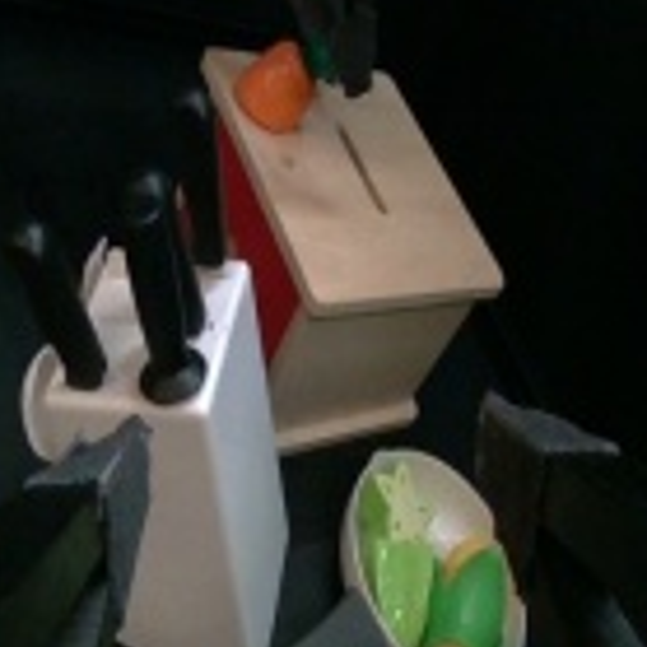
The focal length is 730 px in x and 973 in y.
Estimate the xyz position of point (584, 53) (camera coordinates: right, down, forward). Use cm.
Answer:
(21.5, -16.7, 62.5)

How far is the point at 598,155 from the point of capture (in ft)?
2.030

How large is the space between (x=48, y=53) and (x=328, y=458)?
398 millimetres

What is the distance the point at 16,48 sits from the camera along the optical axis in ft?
2.180

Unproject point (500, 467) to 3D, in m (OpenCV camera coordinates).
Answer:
(0.033, 0.020, 0.137)

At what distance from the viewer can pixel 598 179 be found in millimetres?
619

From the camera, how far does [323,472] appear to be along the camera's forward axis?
54.5 centimetres

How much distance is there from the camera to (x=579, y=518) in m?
0.109

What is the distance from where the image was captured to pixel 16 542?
0.306 feet

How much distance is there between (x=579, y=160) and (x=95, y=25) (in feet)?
1.589

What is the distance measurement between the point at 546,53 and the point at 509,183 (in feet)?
0.296

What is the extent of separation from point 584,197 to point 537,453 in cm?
54.8

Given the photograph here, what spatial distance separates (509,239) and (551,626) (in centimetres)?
59.5

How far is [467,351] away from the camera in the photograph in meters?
0.713

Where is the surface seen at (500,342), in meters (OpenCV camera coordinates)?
(0.165, 0.014, 0.700)

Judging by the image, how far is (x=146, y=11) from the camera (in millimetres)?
775

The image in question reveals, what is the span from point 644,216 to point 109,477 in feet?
1.824

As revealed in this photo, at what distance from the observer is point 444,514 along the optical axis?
531mm
